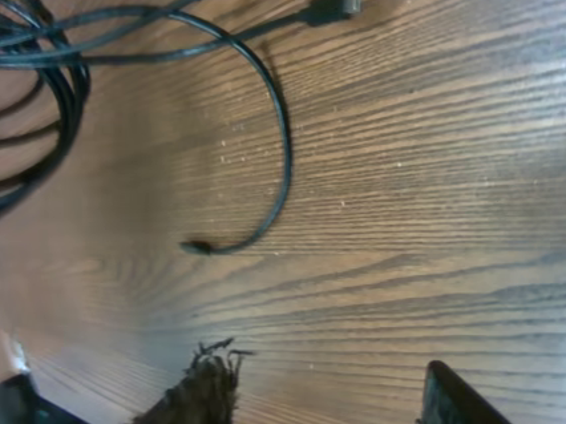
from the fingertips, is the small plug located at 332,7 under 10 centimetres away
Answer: No
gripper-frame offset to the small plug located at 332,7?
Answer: Left: 0.1 centimetres, up: 8.0 centimetres, forward: 15.9 centimetres
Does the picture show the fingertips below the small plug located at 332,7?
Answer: Yes
